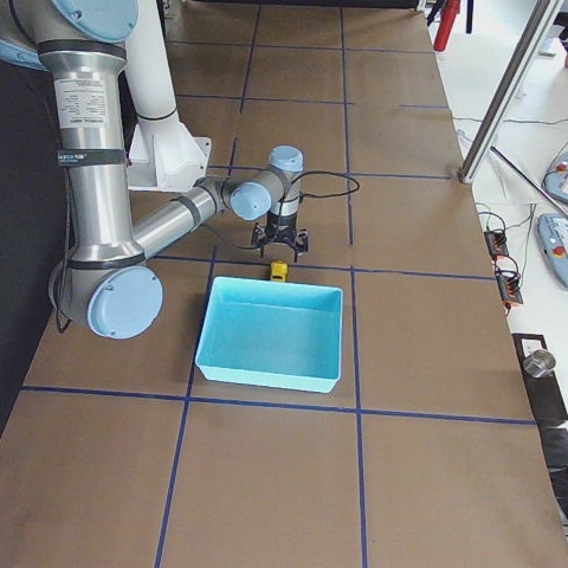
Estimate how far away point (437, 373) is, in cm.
106.1
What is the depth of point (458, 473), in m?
0.928
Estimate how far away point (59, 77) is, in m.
0.586
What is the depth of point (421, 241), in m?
1.299
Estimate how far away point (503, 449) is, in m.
0.959
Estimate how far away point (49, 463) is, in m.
0.945
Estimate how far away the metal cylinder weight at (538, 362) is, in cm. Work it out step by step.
Physical size ≈ 7.8 cm
Opposite edges: (522, 362), (554, 362)
Apparent size = 554 − 522 = 32 px
Focal length ≈ 440 px
Distance = focal length × physical size ÷ apparent size = 440 × 7.8 ÷ 32 = 107.2 cm
